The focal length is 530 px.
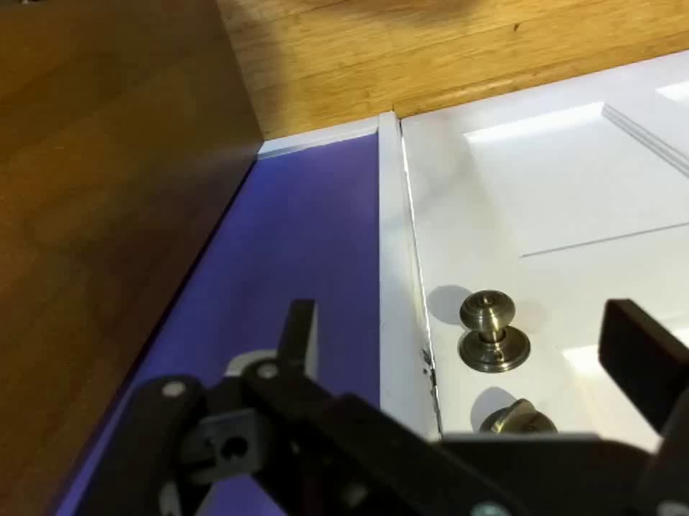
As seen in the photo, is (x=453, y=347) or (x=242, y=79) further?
(x=242, y=79)

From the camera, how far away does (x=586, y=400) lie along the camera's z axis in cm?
40.3

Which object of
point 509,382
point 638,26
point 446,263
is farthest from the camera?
point 638,26

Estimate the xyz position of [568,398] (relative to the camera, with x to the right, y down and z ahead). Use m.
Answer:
(0.174, 0.110, 0.405)

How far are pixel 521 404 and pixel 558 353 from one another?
0.088 m

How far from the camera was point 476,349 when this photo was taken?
45.6 cm

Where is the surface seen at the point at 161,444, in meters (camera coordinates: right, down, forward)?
(-0.032, 0.032, 0.092)

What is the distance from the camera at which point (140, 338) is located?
0.612 m

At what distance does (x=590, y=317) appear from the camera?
47.4 cm

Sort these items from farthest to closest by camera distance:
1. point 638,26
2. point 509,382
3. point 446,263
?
1. point 638,26
2. point 446,263
3. point 509,382

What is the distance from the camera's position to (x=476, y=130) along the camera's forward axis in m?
0.934

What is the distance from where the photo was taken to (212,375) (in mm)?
553

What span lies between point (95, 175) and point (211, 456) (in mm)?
551

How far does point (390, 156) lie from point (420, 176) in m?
0.097

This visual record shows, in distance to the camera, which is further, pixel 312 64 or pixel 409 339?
pixel 312 64

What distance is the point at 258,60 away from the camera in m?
1.062

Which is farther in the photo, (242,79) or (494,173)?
(242,79)

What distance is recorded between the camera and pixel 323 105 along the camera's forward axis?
1.102 m

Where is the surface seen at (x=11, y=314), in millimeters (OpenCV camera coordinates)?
(-280, 48, 452)

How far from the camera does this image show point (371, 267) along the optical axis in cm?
65.0

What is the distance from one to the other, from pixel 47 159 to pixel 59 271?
11.0 cm

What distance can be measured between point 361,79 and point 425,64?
130mm

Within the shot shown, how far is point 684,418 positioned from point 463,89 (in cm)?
106.2
